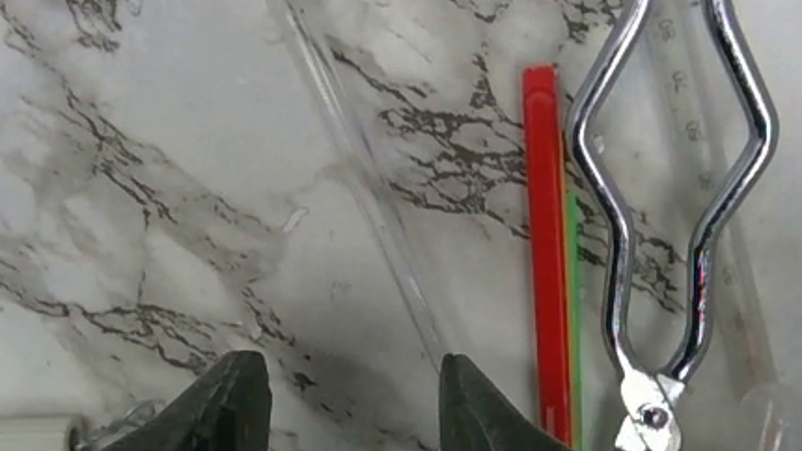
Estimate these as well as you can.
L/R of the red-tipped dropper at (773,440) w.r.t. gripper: right
